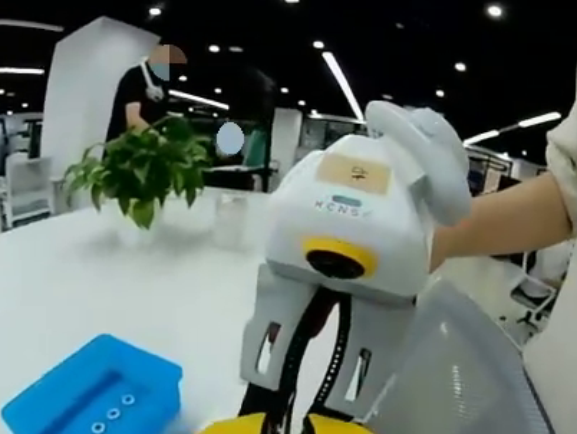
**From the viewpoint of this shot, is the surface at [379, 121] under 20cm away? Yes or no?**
Yes.

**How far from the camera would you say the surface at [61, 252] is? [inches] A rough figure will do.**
Roughly 24in.

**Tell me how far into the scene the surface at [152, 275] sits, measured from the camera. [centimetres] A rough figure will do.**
It's roughly 57cm from the lens.

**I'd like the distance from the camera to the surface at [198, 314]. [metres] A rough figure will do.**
It's 0.45m away.

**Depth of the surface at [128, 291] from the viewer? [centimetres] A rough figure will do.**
Approximately 49cm.

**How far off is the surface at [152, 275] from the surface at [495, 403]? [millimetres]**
Somewhere around 601mm.

